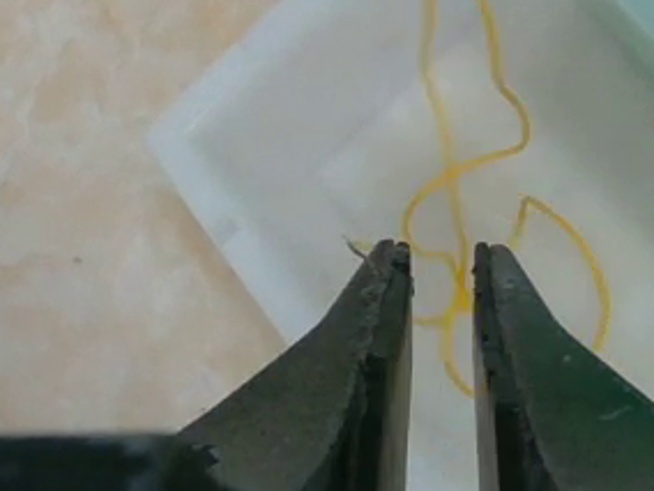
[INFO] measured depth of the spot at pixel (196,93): 25.4 centimeters
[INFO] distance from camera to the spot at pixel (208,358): 34.0 centimeters
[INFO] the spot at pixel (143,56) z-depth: 35.5 centimeters
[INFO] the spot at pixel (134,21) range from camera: 35.8 centimeters
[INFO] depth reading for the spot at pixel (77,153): 36.5 centimeters
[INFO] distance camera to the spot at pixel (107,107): 36.0 centimeters
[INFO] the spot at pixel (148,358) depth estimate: 34.9 centimeters
